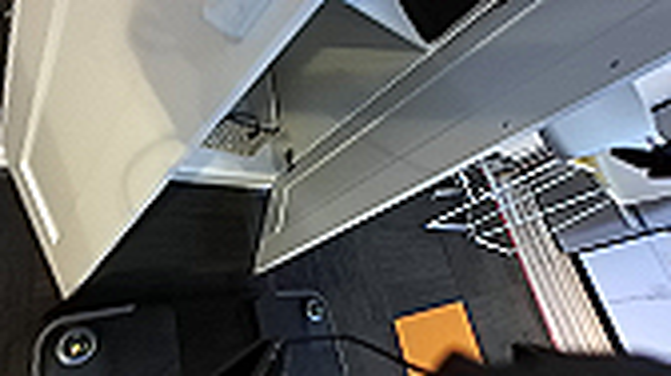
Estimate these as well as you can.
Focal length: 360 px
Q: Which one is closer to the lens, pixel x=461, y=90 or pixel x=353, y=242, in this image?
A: pixel x=461, y=90
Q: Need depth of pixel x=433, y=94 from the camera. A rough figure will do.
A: 0.82 meters
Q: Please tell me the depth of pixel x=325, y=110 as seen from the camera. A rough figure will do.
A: 1.17 meters
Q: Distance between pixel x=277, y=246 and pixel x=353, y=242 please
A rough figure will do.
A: 0.57 meters
